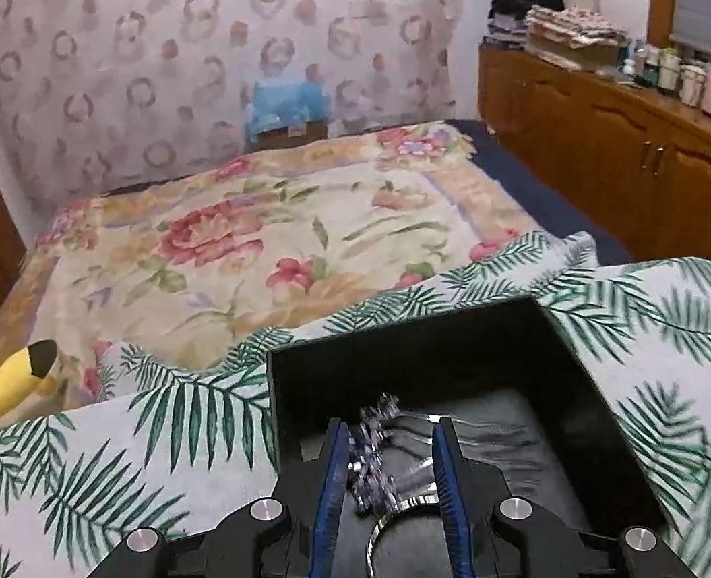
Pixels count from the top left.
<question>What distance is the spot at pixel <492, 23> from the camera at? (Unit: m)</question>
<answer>1.689</answer>
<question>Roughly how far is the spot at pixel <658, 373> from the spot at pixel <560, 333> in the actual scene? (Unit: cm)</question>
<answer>11.1</answer>
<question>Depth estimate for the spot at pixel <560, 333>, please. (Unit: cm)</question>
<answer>16.6</answer>
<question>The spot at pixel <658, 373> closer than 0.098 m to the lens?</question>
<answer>No</answer>
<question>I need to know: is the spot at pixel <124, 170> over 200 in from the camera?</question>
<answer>No</answer>
